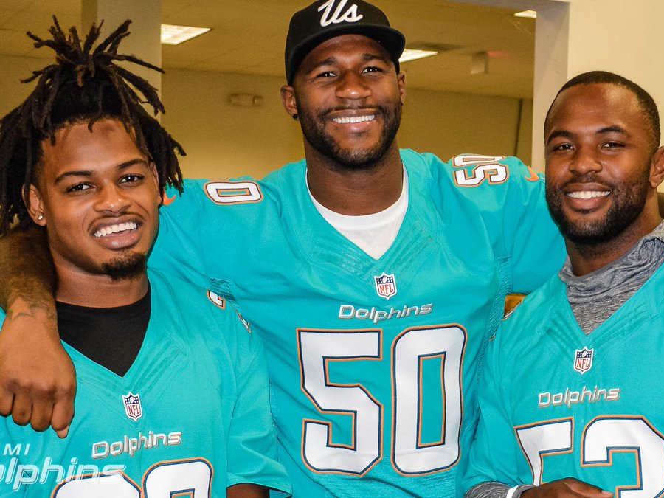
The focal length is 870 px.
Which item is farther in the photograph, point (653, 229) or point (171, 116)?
point (171, 116)

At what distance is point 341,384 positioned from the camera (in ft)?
6.18

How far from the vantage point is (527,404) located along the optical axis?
5.36 feet

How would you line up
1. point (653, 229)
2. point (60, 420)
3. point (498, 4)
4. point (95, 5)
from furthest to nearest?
point (95, 5) > point (498, 4) > point (653, 229) > point (60, 420)

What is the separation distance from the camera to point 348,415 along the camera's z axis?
188 cm

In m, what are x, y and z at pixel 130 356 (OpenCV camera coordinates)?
(-0.37, 0.20, 1.63)

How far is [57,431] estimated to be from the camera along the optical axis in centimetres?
144

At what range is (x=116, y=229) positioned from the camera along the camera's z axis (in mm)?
1606

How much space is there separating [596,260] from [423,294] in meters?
0.39

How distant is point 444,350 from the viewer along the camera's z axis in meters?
1.89

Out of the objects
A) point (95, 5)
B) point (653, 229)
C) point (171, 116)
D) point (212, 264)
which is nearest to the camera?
point (653, 229)

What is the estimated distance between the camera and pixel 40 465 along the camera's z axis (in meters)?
1.49

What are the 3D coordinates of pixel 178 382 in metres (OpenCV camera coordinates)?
(-0.29, 0.25, 1.62)

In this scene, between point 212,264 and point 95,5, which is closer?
point 212,264

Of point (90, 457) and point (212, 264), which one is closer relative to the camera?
point (90, 457)

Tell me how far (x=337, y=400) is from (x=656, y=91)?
8.33 ft

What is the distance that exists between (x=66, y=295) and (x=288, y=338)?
49 cm

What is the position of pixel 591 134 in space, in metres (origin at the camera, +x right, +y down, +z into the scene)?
(0.49, -0.22, 1.63)

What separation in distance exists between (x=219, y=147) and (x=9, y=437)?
8638mm

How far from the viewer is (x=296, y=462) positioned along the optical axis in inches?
74.8

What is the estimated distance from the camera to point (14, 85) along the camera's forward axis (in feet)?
28.9

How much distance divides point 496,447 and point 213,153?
849 centimetres

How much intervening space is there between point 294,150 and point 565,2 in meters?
6.93
